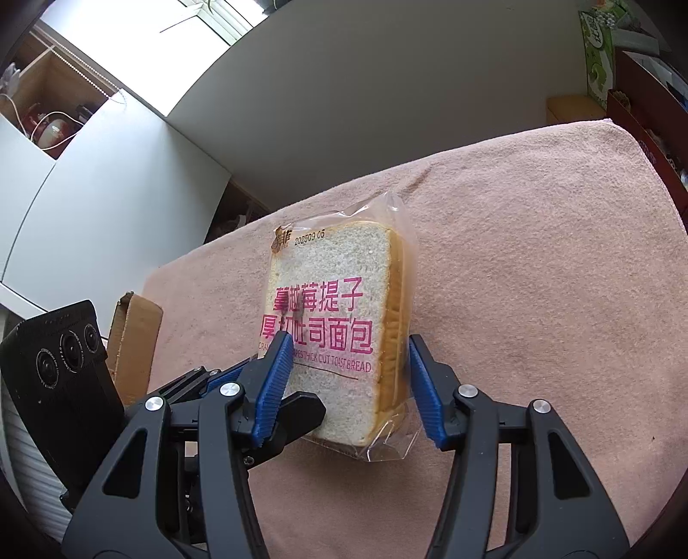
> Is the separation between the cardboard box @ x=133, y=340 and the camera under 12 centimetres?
no
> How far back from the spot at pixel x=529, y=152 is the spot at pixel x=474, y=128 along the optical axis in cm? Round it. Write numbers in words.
forty-one centimetres
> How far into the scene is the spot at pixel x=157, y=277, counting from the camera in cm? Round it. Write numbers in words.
forty-four centimetres
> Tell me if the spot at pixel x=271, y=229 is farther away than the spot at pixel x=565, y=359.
yes
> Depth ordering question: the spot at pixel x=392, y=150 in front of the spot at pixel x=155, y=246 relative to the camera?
no
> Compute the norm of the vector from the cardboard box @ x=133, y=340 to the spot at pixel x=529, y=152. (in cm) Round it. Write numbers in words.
fifty-two centimetres
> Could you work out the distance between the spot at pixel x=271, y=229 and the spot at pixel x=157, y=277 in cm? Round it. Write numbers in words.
thirty-six centimetres
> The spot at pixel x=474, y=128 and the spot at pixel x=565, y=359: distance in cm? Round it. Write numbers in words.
sixty-six centimetres
